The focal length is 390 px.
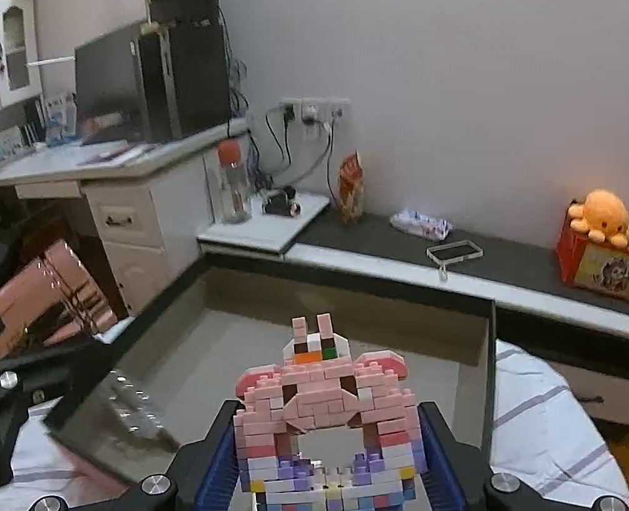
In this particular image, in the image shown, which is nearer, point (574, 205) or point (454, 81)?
point (574, 205)

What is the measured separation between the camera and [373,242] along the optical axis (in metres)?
1.150

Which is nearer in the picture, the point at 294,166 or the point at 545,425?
the point at 545,425

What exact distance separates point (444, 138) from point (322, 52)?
0.474 metres

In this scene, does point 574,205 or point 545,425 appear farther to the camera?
point 574,205

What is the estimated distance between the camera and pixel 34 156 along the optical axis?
1551 mm

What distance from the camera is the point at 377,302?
332mm

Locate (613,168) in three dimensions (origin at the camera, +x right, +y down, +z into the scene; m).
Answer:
(0.902, -0.311, 0.907)

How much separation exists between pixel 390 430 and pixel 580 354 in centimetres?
104.3

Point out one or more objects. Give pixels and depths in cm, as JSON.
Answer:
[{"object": "tin", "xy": [47, 299], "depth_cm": 12.2}, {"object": "striped cloth", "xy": [542, 418], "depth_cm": 24.4}, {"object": "box", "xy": [135, 411], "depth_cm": 24.4}]

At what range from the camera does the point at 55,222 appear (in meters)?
2.041

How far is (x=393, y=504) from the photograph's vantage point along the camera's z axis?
0.078m

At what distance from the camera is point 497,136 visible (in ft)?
3.426

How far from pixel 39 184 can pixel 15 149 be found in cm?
102.0

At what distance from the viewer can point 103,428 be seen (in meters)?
0.252

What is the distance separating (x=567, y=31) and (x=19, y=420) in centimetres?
128.8

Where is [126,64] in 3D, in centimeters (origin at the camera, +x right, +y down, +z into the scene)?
(-71.7, -76.0, 123.5)

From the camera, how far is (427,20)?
3.160 feet
